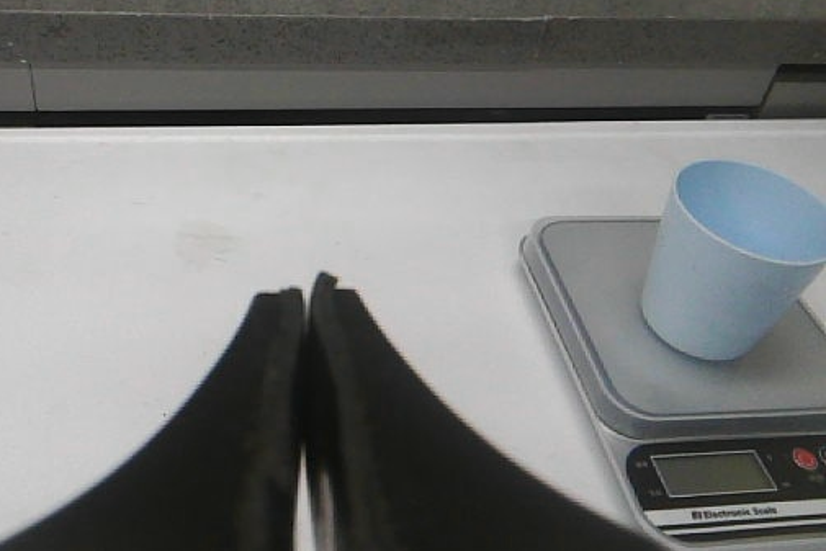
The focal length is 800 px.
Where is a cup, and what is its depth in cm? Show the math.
Location: (697, 280)
Endpoints: (701, 357), (768, 170)
Size in the image = √((768 - 701)² + (357 - 170)²) = 199 px
Physical size ≈ 10.0 cm
Distance = focal length · physical size / size in the image = 800 · 10.0 / 199 = 40.2 cm
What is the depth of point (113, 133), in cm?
59.4
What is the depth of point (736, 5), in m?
0.620
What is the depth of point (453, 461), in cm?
7.4
